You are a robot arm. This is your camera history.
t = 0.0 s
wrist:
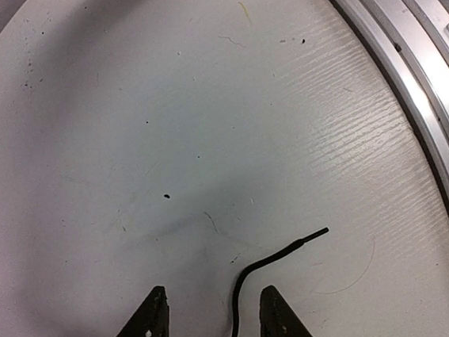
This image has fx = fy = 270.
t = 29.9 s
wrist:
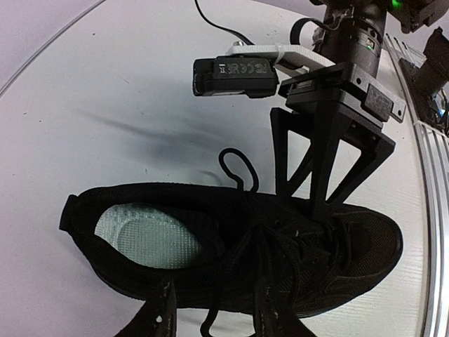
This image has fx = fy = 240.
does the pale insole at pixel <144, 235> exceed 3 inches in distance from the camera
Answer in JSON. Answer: {"result": true}
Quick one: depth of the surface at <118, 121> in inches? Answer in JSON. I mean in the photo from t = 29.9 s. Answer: {"result_in": 10.7}
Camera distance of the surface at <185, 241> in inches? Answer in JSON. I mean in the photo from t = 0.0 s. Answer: {"result_in": 7.4}
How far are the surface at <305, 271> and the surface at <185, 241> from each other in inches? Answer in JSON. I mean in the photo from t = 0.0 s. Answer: {"result_in": 3.4}
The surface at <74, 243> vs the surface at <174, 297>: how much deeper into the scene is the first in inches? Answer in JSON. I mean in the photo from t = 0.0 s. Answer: {"result_in": 1.2}
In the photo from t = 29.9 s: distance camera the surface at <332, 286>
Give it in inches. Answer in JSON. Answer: {"result_in": 5.6}
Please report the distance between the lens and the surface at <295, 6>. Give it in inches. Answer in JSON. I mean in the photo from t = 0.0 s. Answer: {"result_in": 6.5}
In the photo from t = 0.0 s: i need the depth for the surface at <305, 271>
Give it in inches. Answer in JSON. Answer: {"result_in": 6.4}
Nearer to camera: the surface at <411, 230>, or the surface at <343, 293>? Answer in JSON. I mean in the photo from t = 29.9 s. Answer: {"result": "surface at <343, 293>"}
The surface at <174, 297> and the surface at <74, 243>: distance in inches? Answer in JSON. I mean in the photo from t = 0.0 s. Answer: {"result_in": 4.3}
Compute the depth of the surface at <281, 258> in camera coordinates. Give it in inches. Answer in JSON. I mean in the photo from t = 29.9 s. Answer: {"result_in": 4.8}
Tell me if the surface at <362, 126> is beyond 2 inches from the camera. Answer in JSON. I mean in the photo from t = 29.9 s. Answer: {"result": true}
